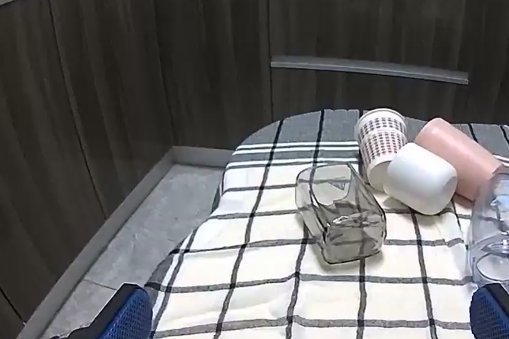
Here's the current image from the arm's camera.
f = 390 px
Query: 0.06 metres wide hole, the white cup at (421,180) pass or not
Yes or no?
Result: no
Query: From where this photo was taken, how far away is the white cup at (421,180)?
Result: 0.405 metres
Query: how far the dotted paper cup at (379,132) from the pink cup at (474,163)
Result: 0.123 metres
